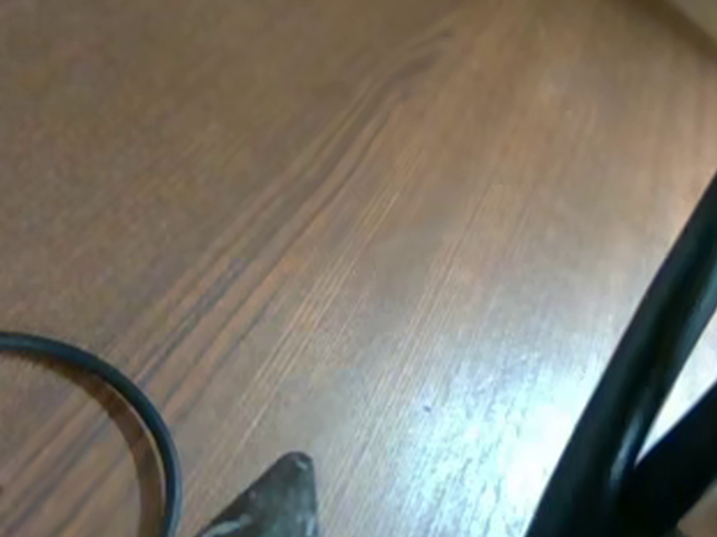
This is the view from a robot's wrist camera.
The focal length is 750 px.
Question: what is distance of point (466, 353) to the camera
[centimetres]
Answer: 38.0 centimetres.

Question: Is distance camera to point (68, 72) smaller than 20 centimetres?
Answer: No.

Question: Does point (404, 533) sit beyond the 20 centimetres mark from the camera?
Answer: Yes.

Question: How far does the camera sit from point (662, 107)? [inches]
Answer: The depth is 25.2 inches.

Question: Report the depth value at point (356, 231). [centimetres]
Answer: Around 38.9 centimetres.

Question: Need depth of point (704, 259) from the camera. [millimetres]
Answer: Approximately 76 millimetres.

